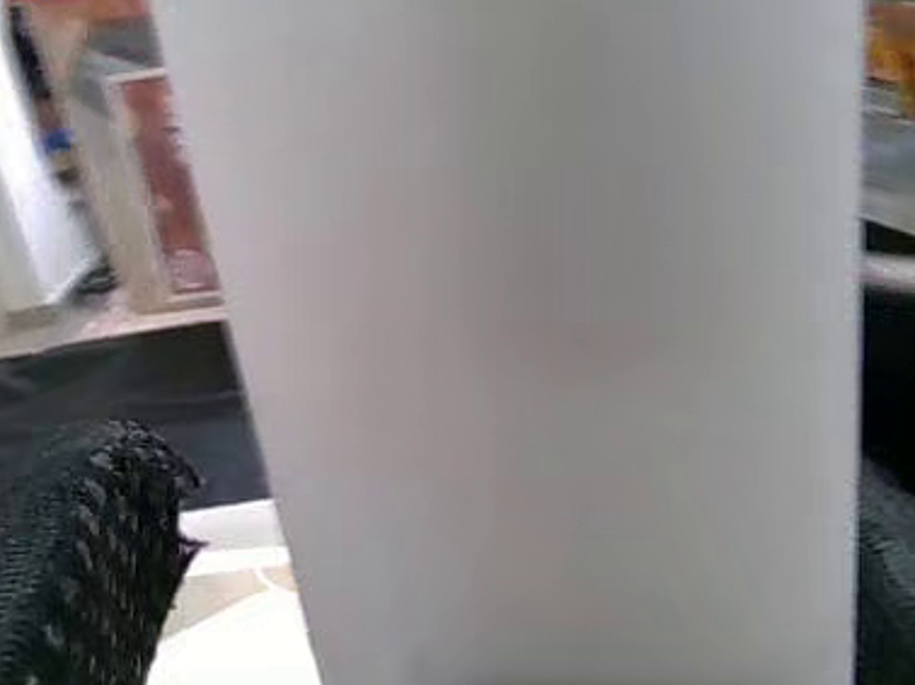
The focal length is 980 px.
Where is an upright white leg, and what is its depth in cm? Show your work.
Position in the image: (536, 393)
Edge pixels: (257, 422), (858, 422)
Apparent span = 858 - 257 = 601 px
Real span ≈ 3.6 cm
Distance = focal length * real span / apparent span = 980 * 3.6 / 601 = 5.9 cm
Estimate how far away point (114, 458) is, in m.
0.086
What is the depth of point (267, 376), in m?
0.060
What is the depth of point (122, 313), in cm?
82.9
